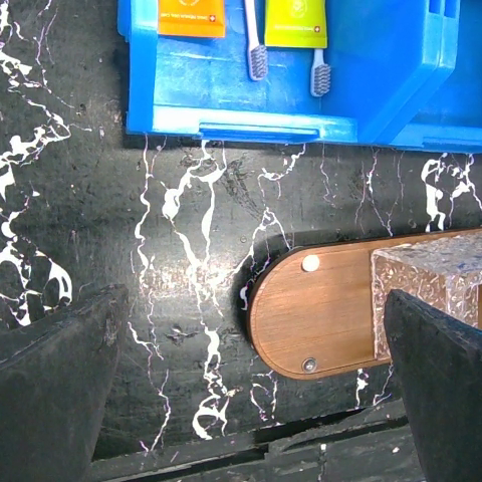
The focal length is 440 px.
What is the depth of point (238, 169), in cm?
31.2
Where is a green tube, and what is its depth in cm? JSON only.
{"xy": [296, 29], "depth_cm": 29.2}
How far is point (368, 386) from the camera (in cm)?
38.0
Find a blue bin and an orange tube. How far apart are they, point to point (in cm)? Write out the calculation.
Blue bin: at (398, 29), depth ≈ 23.4 cm
Orange tube: at (188, 24), depth ≈ 27.0 cm
Offset across the image ≈ 12.2 cm
Depth offset = 27.0 − 23.4 = 3.6 cm
Distance = √(offset across the image² + depth offset²) = √(12.2² + 3.6²) = 12.7 cm
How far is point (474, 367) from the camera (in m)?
0.09
